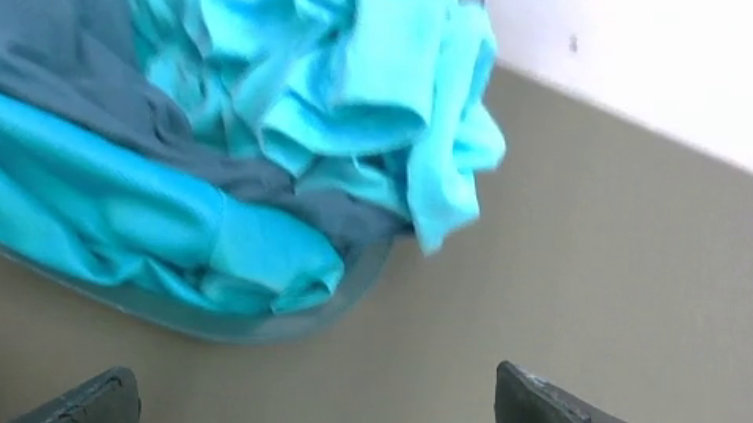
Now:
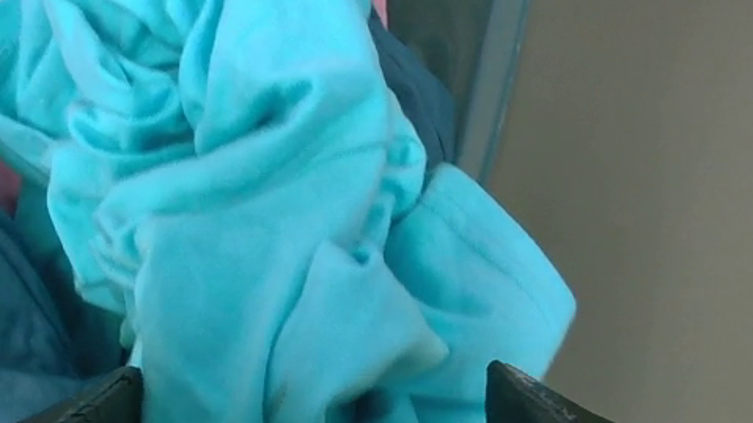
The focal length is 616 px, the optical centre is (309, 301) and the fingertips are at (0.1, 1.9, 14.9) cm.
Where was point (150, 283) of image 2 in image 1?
[363, 19]
